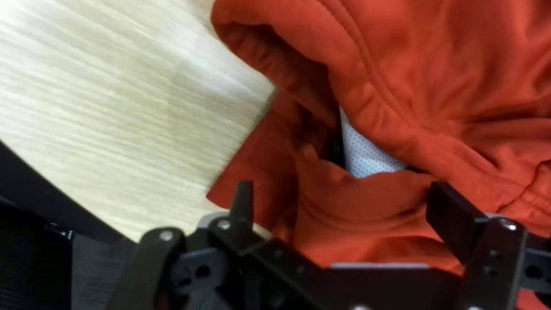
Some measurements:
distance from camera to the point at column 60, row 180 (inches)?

Approx. 6.2 in.

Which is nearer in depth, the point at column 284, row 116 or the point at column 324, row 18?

The point at column 324, row 18.

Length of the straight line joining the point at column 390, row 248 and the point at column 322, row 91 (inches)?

Approx. 3.6 in.

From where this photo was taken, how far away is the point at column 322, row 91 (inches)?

Approx. 6.8 in.

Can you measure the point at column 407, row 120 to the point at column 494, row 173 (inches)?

Approx. 2.7 in.

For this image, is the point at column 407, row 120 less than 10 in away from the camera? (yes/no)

Yes.

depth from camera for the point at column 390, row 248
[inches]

Approx. 6.8 in.

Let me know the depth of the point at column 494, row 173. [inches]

Approx. 7.4 in.

